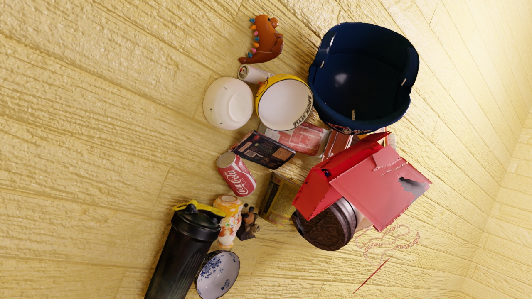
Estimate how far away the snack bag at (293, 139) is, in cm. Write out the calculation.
Opposite edges: (259, 123), (325, 145)
True size ≈ 16.6 cm
Apparent size = √((325 - 259)² + (145 - 123)²) = 70 px
Focal length ≈ 380 px
Distance = focal length · true size / apparent size = 380 · 16.6 / 70 = 90.1 cm
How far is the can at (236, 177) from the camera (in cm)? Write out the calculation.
Opposite edges: (221, 154), (250, 193)
True size ≈ 10.3 cm
Apparent size = √((250 - 221)² + (193 - 154)²) = 49 px
Distance = focal length · true size / apparent size = 380 · 10.3 / 49 = 79.9 cm
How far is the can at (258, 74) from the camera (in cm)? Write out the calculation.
Opposite edges: (239, 67), (269, 77)
True size ≈ 6.6 cm
Apparent size = √((269 - 239)² + (77 - 67)²) = 32 px
Distance = focal length · true size / apparent size = 380 · 6.6 / 32 = 78.4 cm
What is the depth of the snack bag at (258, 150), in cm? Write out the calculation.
Opposite edges: (230, 150), (295, 154)
True size ≈ 14.3 cm
Apparent size = √((295 - 230)² + (154 - 150)²) = 65 px
Distance = focal length · true size / apparent size = 380 · 14.3 / 65 = 83.6 cm
